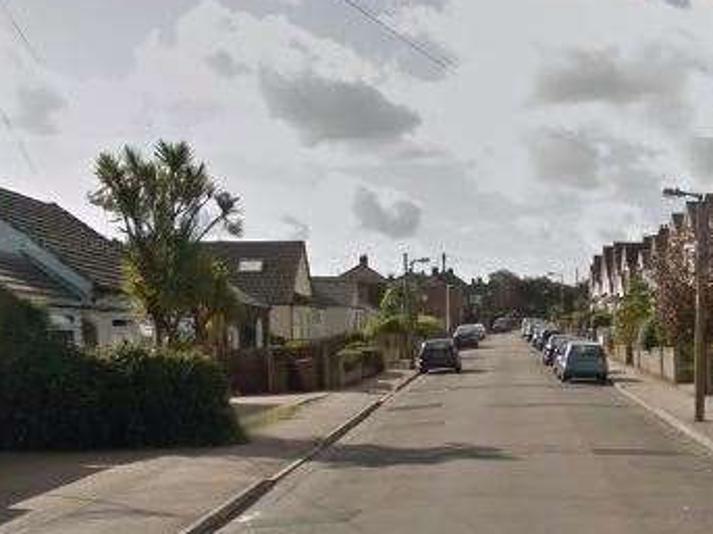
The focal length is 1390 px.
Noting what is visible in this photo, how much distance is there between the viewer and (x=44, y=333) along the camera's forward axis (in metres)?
26.6

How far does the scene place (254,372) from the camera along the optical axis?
152ft

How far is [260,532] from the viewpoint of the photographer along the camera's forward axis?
587 inches

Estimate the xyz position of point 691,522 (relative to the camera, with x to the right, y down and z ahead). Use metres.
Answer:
(3.55, 2.71, 14.87)

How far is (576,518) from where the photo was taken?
15.2 meters

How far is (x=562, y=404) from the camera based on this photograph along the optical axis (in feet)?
119

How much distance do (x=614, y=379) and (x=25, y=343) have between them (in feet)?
95.4

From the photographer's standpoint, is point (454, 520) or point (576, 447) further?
point (576, 447)

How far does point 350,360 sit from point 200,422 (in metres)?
26.8

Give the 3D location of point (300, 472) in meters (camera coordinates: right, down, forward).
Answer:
(-0.84, 3.10, 21.19)

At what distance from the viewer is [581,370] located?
157 ft

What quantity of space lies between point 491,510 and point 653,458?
23.6 ft

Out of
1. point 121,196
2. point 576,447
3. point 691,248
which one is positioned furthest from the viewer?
point 691,248

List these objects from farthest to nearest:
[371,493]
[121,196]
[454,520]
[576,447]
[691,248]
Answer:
[691,248] → [121,196] → [576,447] → [371,493] → [454,520]

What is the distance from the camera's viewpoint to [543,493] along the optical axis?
1743 cm

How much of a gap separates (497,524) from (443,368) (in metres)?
45.2

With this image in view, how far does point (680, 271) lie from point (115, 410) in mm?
24598

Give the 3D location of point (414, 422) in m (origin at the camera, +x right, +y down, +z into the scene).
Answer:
(1.30, 3.47, 31.23)

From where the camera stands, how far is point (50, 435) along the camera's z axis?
2499cm

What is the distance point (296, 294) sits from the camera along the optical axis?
72.9 m

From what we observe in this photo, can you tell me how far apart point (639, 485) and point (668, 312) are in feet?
87.9

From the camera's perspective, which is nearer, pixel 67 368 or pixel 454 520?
pixel 454 520

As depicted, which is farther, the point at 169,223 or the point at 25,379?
the point at 169,223
